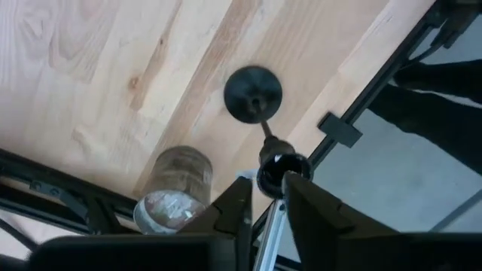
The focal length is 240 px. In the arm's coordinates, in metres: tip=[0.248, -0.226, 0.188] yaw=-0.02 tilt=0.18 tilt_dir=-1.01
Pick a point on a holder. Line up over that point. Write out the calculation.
Holder: at (253, 92)
Where the gripper would land: (236, 76)
Offset right in the image ≈ 0.019 m
Offset up in the image ≈ -0.019 m
Image right, in the arm's axes = (cos(yaw), sin(yaw)) = (cos(-0.02), sin(-0.02)) = (1.000, -0.020)
Image up, in the arm's axes = (-sin(yaw), cos(yaw)) = (0.020, 1.000)
Move = offset right × image right + offset up × image up = 0.019 × (1.000, -0.020) + (-0.019) × (0.020, 1.000) = (0.019, -0.019) m
Goal = tip + move = (0.248, -0.226) + (0.019, -0.019) = (0.267, -0.245) m
Length of the move = √(0.019² + (-0.019)²) = 0.027 m
Lined up before the move (within 0.02 m)? 0.027 ≥ 0.02, so no
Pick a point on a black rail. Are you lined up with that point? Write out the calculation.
Black rail: at (376, 83)
Where the gripper would land: (236, 76)
Offset right in the image ≈ 0.167 m
Offset up in the image ≈ -0.011 m
Image right, in the arm's axes = (cos(yaw), sin(yaw)) = (cos(-0.02), sin(-0.02)) = (1.000, -0.020)
Image up, in the arm's axes = (-sin(yaw), cos(yaw)) = (0.020, 1.000)
Move = offset right × image right + offset up × image up = 0.167 × (1.000, -0.020) + (-0.011) × (0.020, 1.000) = (0.167, -0.014) m
Goal = tip + move = (0.248, -0.226) + (0.167, -0.014) = (0.415, -0.240) m
Length of the move = √(0.167² + (-0.014)²) = 0.168 m
Lined up (within 0.02 m)? 0.168 ≥ 0.02, so no
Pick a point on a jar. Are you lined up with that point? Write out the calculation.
Jar: at (179, 177)
Where the gripper would land: (236, 76)
Offset right in the image ≈ -0.066 m
Offset up in the image ≈ -0.090 m
Image right, in the arm's axes = (cos(yaw), sin(yaw)) = (cos(-0.02), sin(-0.02)) = (1.000, -0.020)
Image up, in the arm's axes = (-sin(yaw), cos(yaw)) = (0.020, 1.000)
Move = offset right × image right + offset up × image up = -0.066 × (1.000, -0.020) + (-0.090) × (0.020, 1.000) = (-0.068, -0.089) m
Goal = tip + move = (0.248, -0.226) + (-0.068, -0.089) = (0.180, -0.315) m
Length of the move = √((-0.068)² + (-0.089)²) = 0.112 m
Lined up (within 0.02 m)? 0.112 ≥ 0.02, so no
